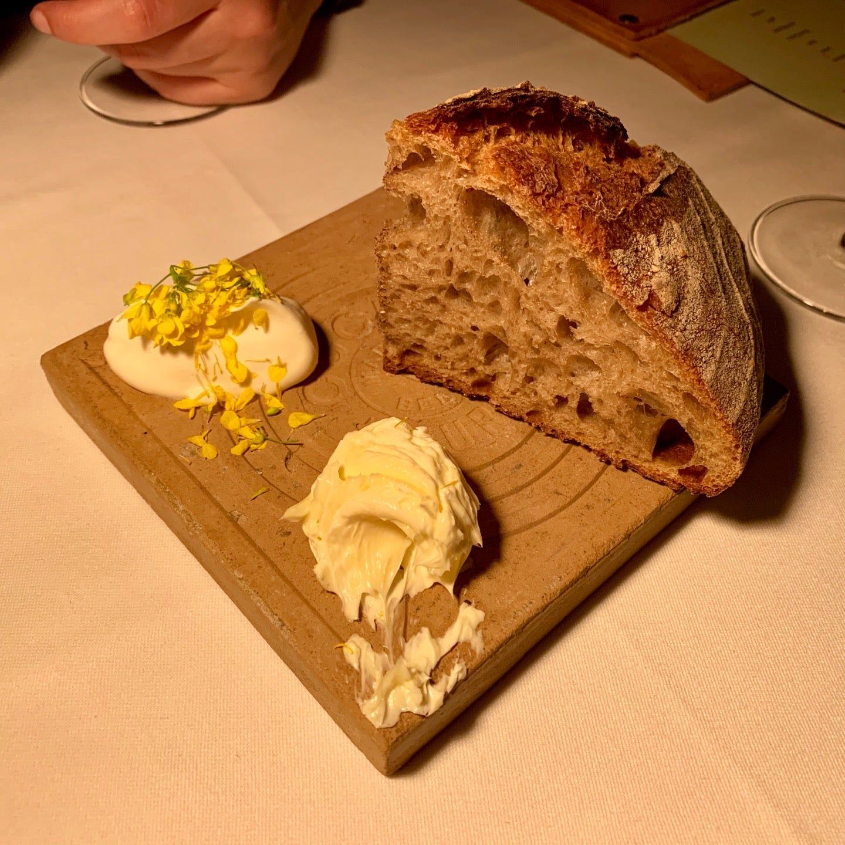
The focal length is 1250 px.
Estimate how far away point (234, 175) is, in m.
0.56
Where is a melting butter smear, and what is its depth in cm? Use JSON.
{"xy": [393, 557], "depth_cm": 37.1}
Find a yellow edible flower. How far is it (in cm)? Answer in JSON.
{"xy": [194, 304], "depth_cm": 41.1}
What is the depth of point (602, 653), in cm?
38.9
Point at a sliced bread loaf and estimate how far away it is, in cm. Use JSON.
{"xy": [573, 282], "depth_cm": 38.2}
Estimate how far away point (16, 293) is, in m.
0.50
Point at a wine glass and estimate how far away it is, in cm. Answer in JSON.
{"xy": [132, 98], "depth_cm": 60.0}
